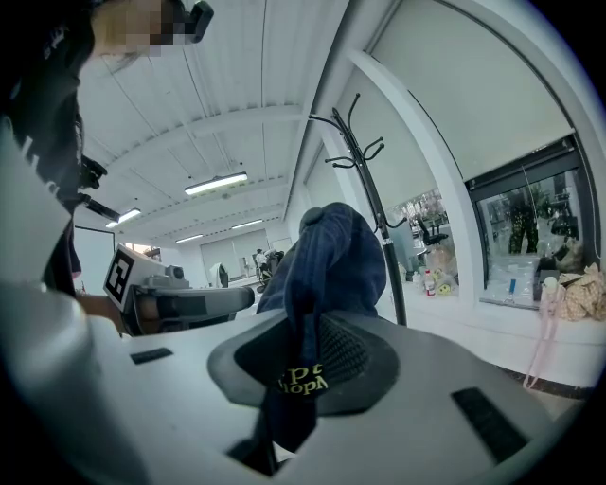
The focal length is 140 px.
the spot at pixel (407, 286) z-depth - 115 centimeters
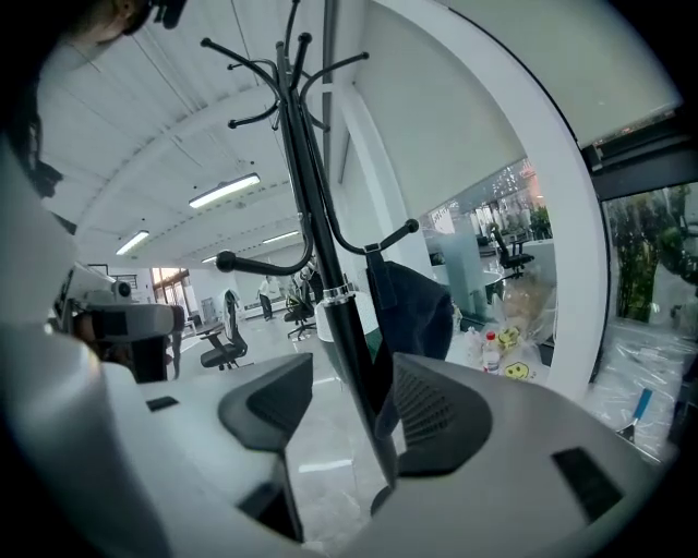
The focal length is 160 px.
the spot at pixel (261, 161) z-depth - 203 centimeters
